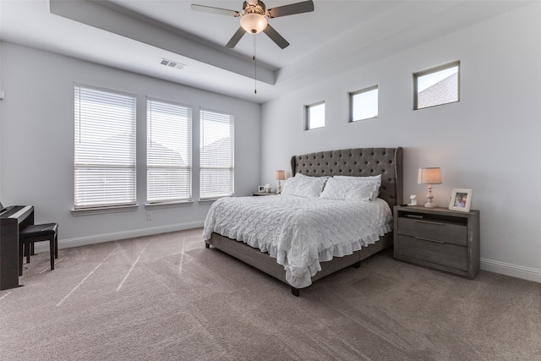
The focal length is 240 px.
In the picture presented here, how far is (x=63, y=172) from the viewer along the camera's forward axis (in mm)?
3646

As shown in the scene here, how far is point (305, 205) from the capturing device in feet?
9.54

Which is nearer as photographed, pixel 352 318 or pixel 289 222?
pixel 352 318

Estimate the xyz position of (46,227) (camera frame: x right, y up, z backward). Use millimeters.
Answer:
(-2692, -570, -2840)

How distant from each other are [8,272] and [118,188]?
196 centimetres

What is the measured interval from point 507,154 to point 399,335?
2.49 meters

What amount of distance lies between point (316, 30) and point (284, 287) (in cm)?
350

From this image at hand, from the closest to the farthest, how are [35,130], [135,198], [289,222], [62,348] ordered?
[62,348] < [289,222] < [35,130] < [135,198]

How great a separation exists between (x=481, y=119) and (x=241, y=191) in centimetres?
456

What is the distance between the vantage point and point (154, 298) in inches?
85.7

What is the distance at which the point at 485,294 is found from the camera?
2.23 m

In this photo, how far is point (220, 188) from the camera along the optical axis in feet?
18.0

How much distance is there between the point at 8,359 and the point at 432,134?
4.59 metres

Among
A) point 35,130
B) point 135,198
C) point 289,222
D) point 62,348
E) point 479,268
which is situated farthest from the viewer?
point 135,198

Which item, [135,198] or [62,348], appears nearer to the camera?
[62,348]

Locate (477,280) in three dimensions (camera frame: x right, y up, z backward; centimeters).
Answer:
(223, -108, -254)

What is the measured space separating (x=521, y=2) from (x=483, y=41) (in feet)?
1.35

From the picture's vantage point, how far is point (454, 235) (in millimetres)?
2639

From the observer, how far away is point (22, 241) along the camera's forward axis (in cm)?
260

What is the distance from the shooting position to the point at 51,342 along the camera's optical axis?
159 centimetres

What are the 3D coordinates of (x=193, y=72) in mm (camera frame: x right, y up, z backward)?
(-1362, 1927, -4199)

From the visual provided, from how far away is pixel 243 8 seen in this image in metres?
2.39

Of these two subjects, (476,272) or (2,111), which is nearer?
(476,272)
